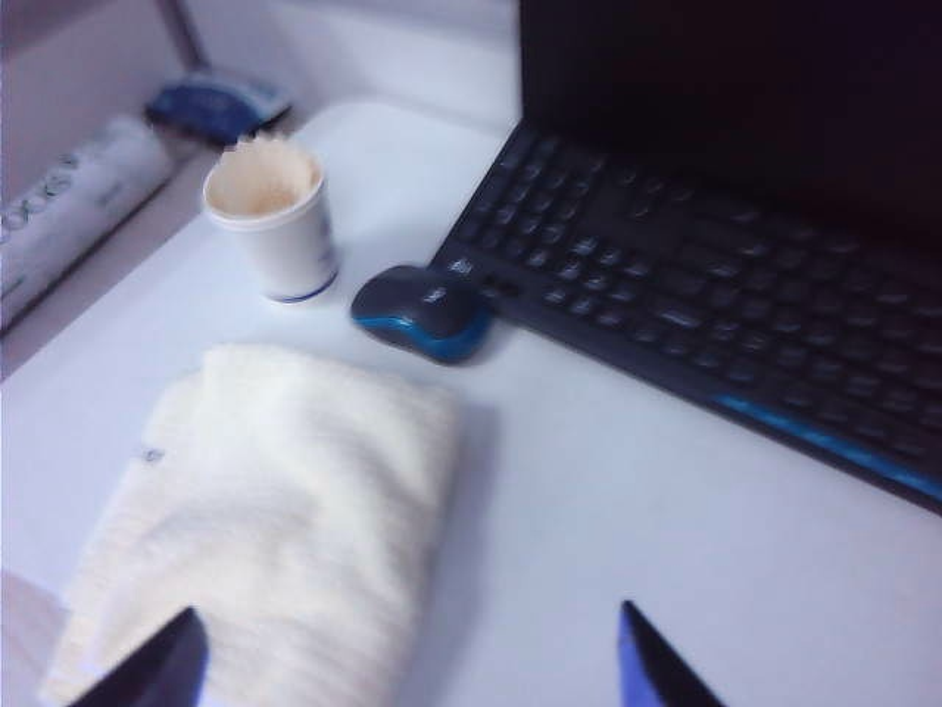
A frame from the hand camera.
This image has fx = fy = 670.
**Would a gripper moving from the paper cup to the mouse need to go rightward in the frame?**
yes

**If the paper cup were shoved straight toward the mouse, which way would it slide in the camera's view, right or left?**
right

